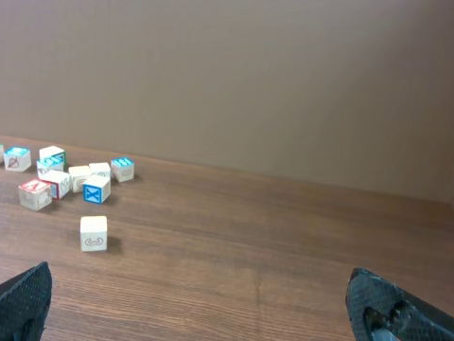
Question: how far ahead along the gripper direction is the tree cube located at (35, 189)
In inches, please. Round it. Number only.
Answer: 12

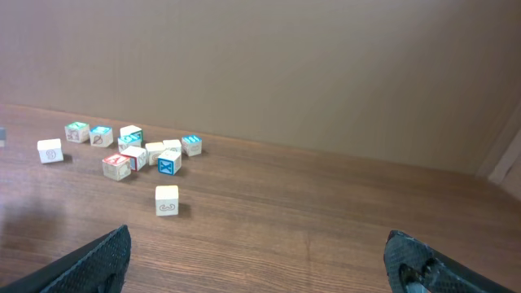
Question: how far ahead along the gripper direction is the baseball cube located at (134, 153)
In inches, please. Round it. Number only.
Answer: 13

